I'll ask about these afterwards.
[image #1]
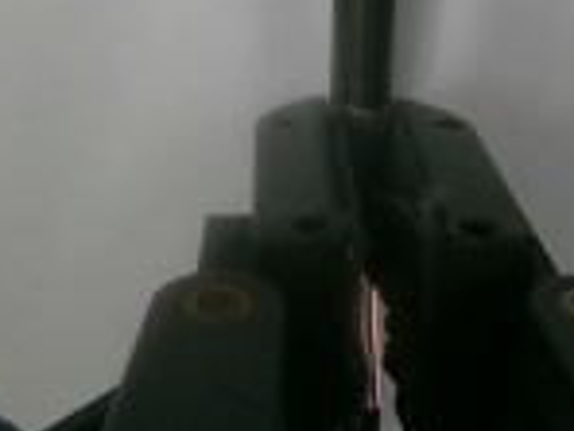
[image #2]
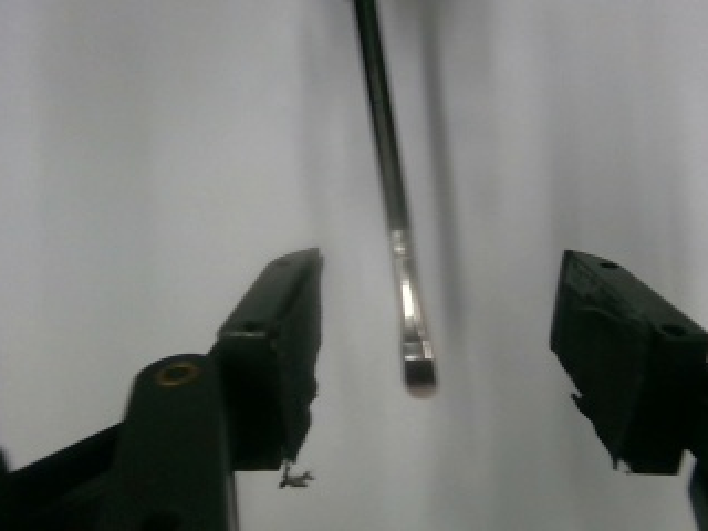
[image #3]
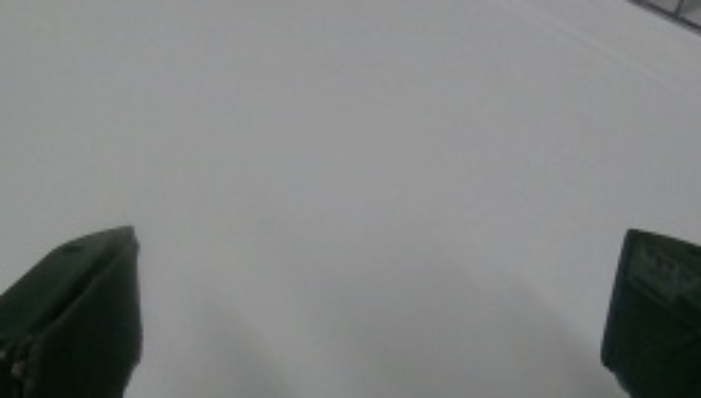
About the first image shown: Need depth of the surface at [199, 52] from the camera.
4.7 inches
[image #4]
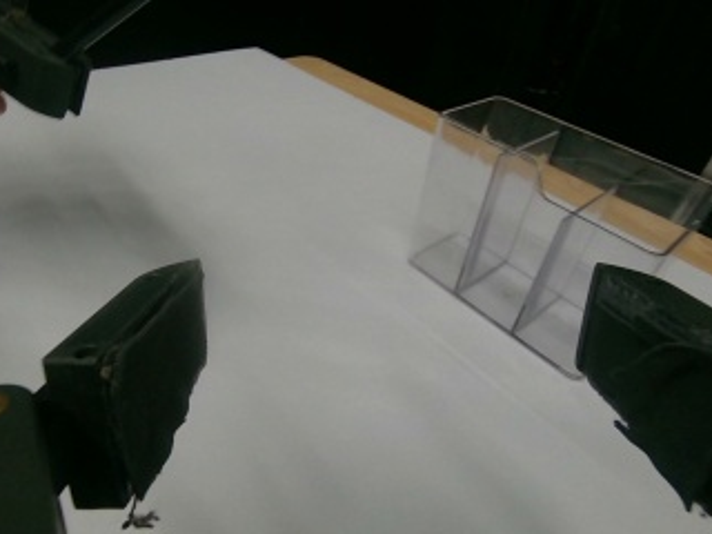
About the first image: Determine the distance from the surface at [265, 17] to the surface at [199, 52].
0.4 inches
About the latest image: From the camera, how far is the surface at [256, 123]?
18.2 inches
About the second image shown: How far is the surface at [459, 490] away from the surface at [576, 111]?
6.7 inches
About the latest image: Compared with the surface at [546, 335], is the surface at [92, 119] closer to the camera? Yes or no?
no
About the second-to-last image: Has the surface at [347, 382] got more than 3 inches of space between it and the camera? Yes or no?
yes
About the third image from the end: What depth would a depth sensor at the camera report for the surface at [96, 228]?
8.4 inches
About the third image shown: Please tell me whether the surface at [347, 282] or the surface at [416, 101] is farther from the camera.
the surface at [416, 101]
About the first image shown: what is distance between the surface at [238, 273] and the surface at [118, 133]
2.0 inches
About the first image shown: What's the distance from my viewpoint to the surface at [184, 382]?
2.5 inches
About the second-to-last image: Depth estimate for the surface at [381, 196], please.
7.4 inches
